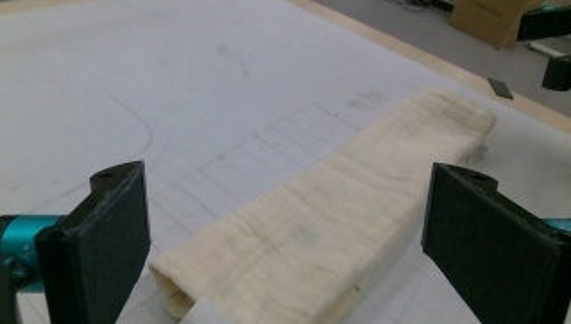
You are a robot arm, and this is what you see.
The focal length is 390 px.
(1) The surface at (204,115) to the surface at (283,231), how far, in centimetres? Number only.
Solution: 12.8
(2) From where this photo was taken, how far away is the surface at (283,231), in centimetres? Number only.
Solution: 20.7
(3) I want to know how far the surface at (204,115) is from the camera. Use centimetres. Number only.
Solution: 29.3
(4) I need to know which of the surface at (11,212) and the surface at (213,315) is farther from the camera.
Solution: surface at (11,212)
(5) Which of the two, the surface at (457,176) or the surface at (421,230), is further from the camera?
Solution: surface at (421,230)
